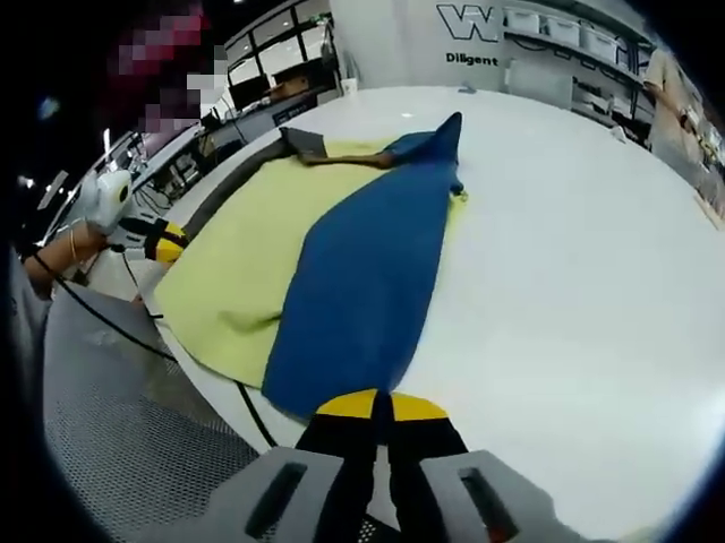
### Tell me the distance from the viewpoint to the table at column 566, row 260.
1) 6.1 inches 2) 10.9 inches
1) 6.1 inches

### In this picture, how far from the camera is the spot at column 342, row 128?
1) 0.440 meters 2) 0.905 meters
1) 0.440 meters

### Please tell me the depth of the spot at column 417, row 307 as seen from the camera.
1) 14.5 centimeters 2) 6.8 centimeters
1) 14.5 centimeters

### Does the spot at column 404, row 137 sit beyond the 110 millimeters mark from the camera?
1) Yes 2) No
1) Yes

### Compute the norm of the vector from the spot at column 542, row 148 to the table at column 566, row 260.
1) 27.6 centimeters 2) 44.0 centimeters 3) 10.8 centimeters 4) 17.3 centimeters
1) 27.6 centimeters

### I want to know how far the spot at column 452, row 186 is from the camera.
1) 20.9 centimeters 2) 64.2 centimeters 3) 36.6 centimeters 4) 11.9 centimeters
1) 20.9 centimeters

